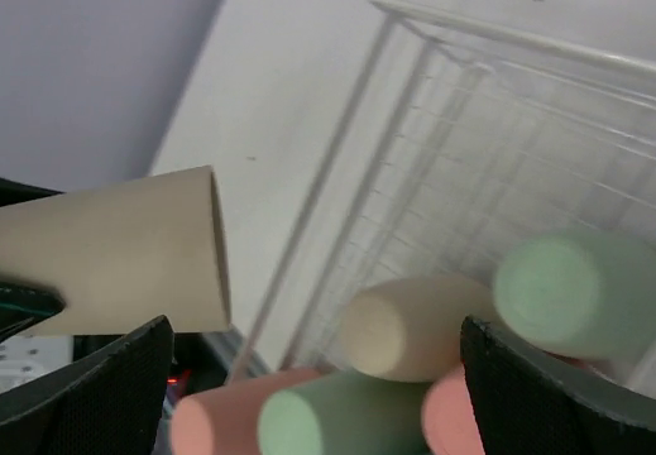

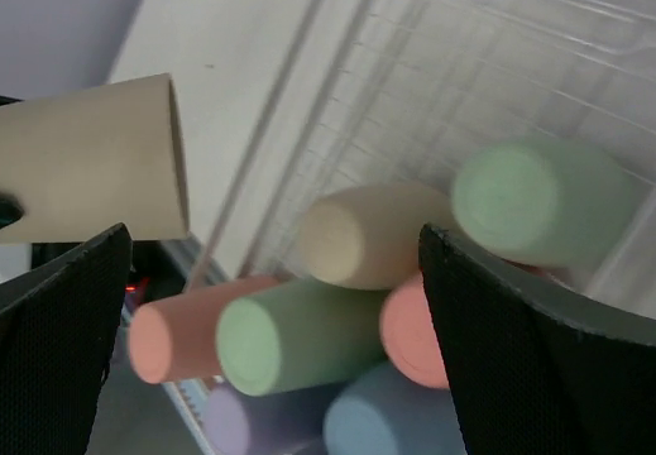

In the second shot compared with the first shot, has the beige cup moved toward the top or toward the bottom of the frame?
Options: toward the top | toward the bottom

toward the top

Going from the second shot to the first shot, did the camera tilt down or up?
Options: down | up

up

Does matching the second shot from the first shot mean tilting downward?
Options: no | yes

yes

